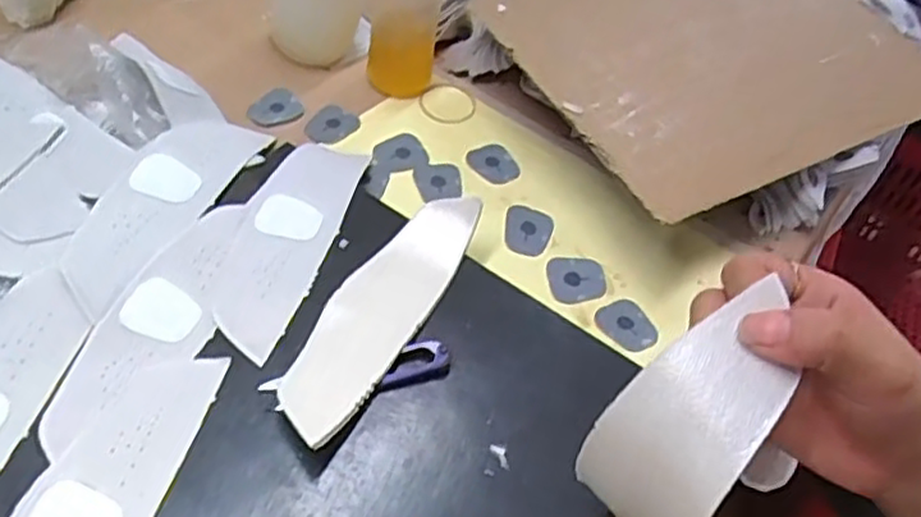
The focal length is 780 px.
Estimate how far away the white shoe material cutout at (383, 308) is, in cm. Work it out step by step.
Edge pixels: (473, 197), (292, 427)
Actual size ≈ 16.8 cm
Size in the image = √((473 - 292)² + (427 - 197)²) = 293 px
Depth = focal length · actual size / size in the image = 780 · 16.8 / 293 = 44.7 cm
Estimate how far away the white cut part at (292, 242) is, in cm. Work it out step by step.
Edge pixels: (327, 147), (232, 344)
Actual size ≈ 13.7 cm
Size in the image = √((327 - 232)² + (344 - 147)²) = 219 px
Depth = focal length · actual size / size in the image = 780 · 13.7 / 219 = 48.8 cm
